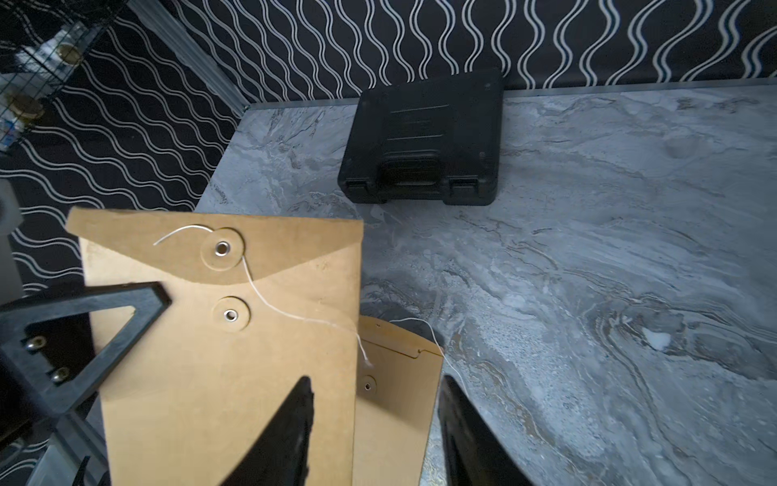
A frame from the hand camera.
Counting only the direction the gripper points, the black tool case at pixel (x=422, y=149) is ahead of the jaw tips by 0.345m.
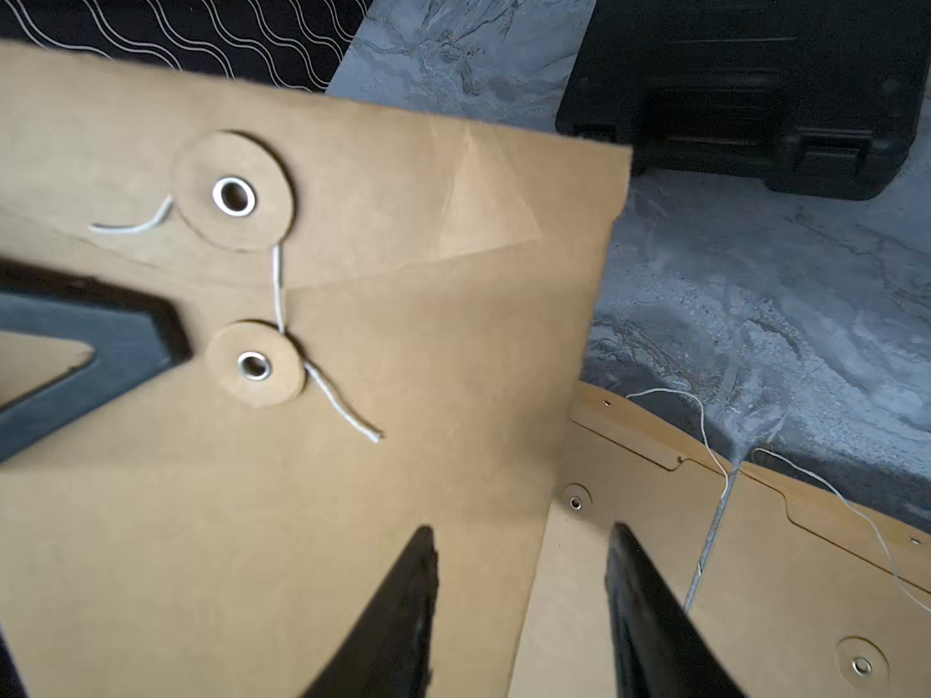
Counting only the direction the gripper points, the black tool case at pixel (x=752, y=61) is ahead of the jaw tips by 0.273m.
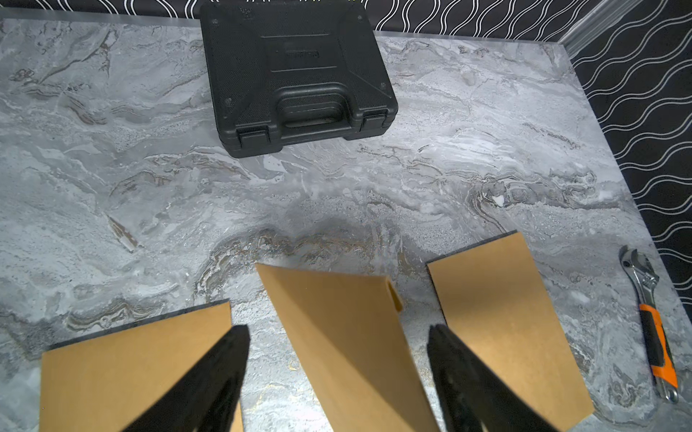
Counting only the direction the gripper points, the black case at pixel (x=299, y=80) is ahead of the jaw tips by 0.268m.
